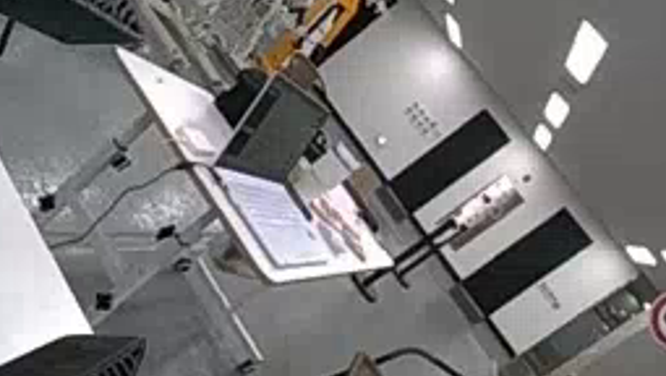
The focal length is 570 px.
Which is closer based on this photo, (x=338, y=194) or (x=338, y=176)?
(x=338, y=176)

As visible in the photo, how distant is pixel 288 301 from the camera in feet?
10.108

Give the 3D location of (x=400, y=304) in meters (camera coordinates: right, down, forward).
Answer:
(0.656, 1.119, 5.455)

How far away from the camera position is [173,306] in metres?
2.071

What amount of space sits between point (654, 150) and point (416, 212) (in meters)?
4.193

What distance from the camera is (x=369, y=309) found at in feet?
14.416

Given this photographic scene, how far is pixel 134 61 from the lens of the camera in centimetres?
120.5

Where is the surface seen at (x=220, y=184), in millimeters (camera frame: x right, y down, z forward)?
(-217, -8, 1109)

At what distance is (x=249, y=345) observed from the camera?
7.215 feet

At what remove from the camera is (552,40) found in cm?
535.5

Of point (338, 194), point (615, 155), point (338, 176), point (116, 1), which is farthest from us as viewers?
point (615, 155)

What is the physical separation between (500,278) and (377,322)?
16.309 ft

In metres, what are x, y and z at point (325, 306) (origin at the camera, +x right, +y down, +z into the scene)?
(-0.047, 0.739, 3.537)

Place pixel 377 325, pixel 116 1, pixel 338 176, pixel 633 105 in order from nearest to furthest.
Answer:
pixel 116 1 → pixel 338 176 → pixel 377 325 → pixel 633 105

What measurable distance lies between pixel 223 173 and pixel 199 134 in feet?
0.377

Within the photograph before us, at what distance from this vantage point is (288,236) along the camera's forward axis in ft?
4.064

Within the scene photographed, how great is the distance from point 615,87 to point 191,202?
382.2 centimetres

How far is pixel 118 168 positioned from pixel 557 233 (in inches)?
327.17

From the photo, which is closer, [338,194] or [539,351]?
[338,194]

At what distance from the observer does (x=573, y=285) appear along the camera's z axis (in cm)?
856.3

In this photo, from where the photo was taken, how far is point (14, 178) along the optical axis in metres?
1.862

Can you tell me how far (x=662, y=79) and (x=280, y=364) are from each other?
11.205ft
